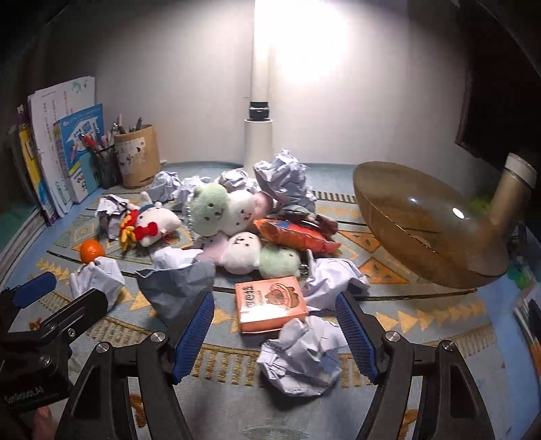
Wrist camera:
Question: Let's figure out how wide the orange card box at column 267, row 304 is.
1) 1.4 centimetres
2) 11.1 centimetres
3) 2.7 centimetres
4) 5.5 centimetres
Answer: 4

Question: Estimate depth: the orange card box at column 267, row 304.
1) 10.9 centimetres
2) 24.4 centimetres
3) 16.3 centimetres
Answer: 3

